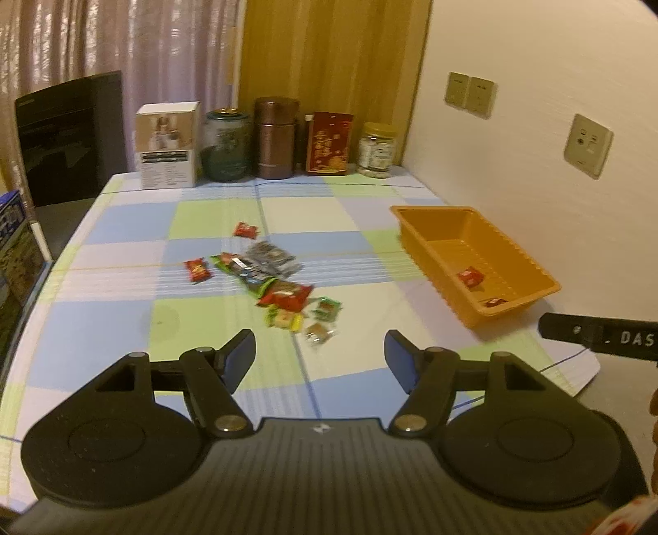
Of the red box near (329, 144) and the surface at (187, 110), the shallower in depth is the surface at (187, 110).
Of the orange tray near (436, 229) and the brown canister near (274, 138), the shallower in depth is the orange tray.
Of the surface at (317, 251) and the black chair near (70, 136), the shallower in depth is the surface at (317, 251).
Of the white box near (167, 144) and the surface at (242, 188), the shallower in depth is the white box near (167, 144).
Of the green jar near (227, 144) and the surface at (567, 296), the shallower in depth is the surface at (567, 296).
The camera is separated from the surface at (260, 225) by 554 mm.
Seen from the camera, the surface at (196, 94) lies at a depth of 1274 mm.
